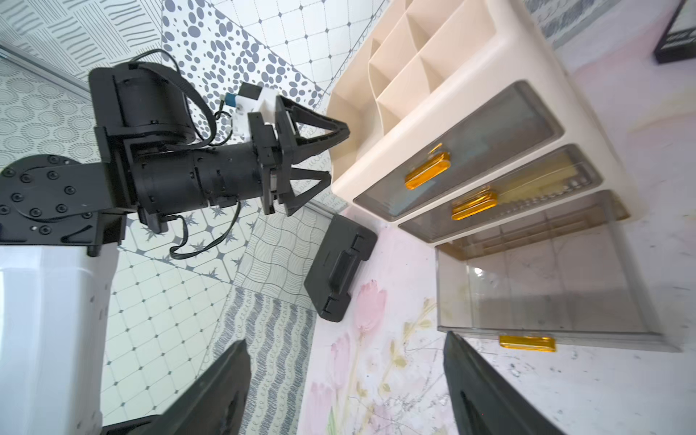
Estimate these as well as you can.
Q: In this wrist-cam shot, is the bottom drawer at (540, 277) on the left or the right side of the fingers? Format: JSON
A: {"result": "right"}
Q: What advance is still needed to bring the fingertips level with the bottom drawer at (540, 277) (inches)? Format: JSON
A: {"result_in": 6.9}
